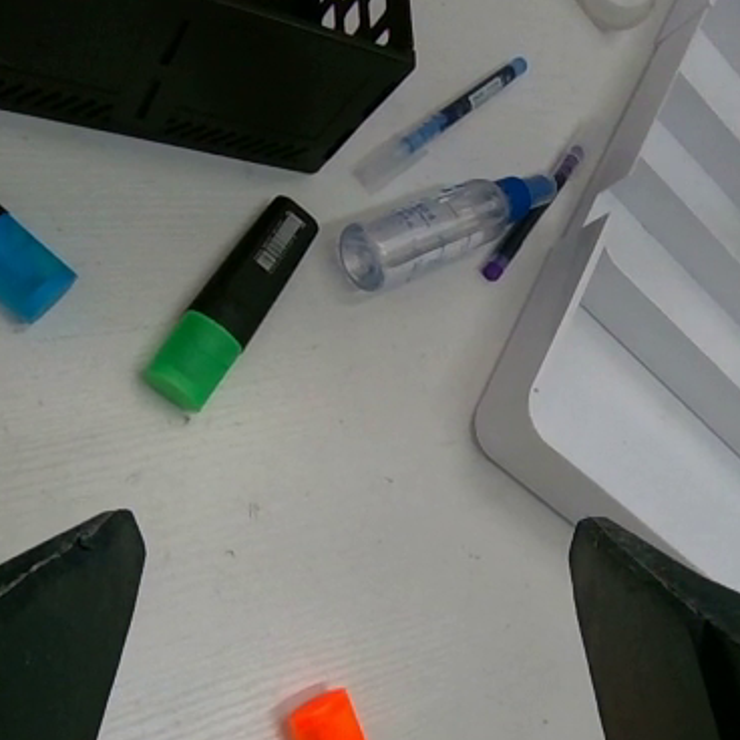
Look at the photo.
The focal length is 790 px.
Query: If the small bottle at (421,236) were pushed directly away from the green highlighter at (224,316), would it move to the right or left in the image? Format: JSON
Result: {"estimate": "right"}
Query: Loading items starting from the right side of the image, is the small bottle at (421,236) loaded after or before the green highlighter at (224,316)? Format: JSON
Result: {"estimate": "before"}
